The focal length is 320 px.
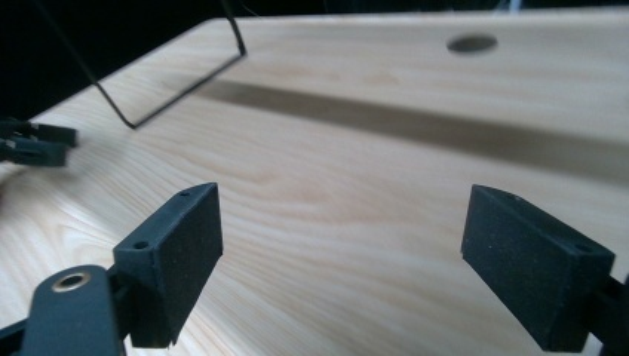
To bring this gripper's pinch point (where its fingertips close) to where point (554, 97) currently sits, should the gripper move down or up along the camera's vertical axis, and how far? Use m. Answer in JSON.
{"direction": "up", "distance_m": 0.063}

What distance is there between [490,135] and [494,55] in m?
0.113

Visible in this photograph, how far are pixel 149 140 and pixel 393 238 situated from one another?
255 millimetres

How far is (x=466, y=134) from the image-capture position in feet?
0.709

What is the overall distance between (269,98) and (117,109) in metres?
0.186

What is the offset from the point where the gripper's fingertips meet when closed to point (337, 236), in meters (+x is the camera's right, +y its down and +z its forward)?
(0.004, 0.026, 0.068)

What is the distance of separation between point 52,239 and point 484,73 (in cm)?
35.7

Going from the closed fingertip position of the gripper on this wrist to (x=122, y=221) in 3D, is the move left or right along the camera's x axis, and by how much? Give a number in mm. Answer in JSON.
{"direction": "left", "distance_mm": 147}

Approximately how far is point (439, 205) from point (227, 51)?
37.7cm

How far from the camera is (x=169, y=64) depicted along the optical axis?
459mm

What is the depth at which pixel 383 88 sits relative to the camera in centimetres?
28.2

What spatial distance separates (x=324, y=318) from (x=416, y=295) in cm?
4.4

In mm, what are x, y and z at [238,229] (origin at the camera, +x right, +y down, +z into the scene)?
(-47, 32, 202)

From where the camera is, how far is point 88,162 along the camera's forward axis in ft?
1.006

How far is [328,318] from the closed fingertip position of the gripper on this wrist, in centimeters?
6.9

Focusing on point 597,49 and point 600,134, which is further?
point 597,49

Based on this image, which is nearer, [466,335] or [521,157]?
[466,335]

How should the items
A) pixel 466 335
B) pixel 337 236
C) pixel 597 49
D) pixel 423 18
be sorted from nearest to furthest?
pixel 466 335
pixel 337 236
pixel 597 49
pixel 423 18

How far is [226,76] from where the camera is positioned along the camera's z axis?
0.380 m

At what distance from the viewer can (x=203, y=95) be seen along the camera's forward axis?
35.5 cm

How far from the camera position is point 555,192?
0.557ft

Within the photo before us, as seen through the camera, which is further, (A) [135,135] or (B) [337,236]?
(A) [135,135]

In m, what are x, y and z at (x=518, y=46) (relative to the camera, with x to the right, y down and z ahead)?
(0.180, -0.116, 0.282)

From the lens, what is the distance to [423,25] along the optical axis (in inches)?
14.09

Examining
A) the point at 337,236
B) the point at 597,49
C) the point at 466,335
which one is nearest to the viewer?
the point at 466,335

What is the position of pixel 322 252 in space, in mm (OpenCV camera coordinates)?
(5, 41, 175)

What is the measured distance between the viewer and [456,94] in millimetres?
252
